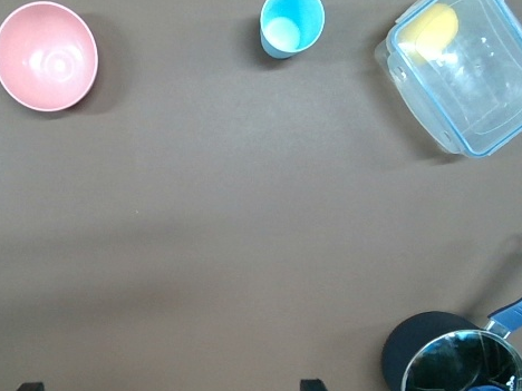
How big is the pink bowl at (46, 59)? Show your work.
Actual size ≈ 13.2 cm
Edges: (9, 93), (81, 21)
Size in pixels = √((81 − 9)² + (93 − 21)²) = 102 px
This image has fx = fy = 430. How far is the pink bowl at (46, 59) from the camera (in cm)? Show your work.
Distance = focal length × actual size / size in pixels = 430 × 13.2 / 102 = 55.6 cm
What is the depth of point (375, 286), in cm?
64.5
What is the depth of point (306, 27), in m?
0.558
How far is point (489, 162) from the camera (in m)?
0.611
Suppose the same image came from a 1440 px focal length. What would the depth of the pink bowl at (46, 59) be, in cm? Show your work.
Distance = focal length × actual size / size in pixels = 1440 × 13.2 / 102 = 186.4 cm
